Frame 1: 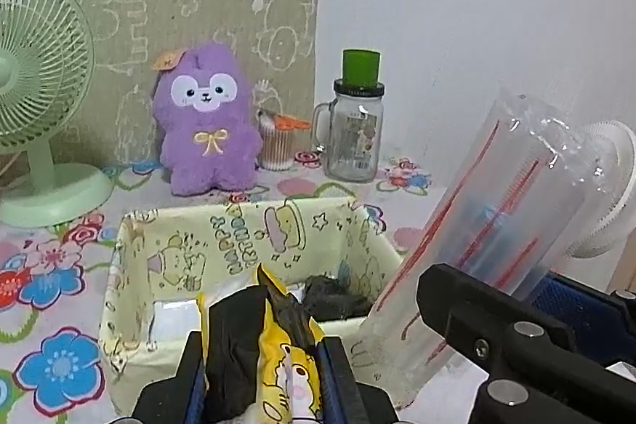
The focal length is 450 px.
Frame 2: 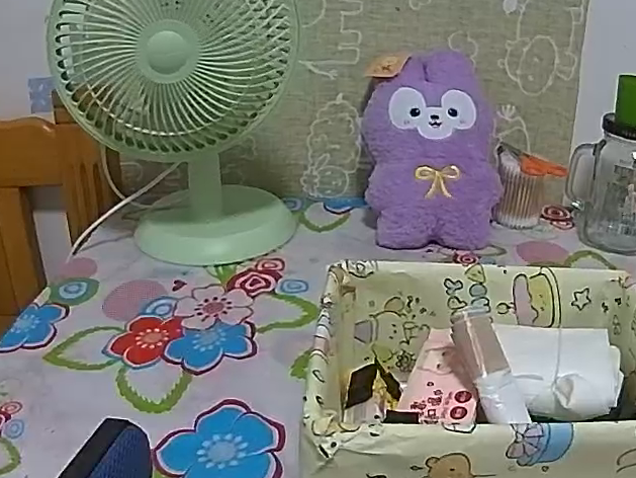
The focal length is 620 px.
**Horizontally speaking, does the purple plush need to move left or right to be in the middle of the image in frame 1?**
right

